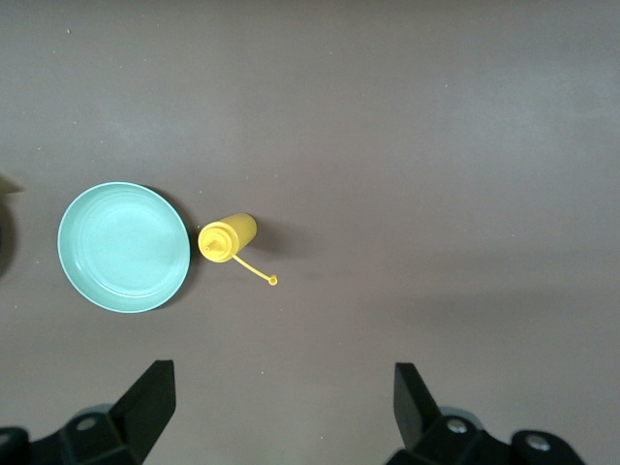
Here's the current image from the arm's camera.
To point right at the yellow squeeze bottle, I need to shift 8.9 centimetres to the left and 2.5 centimetres up.
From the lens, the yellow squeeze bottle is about 42.9 centimetres away.
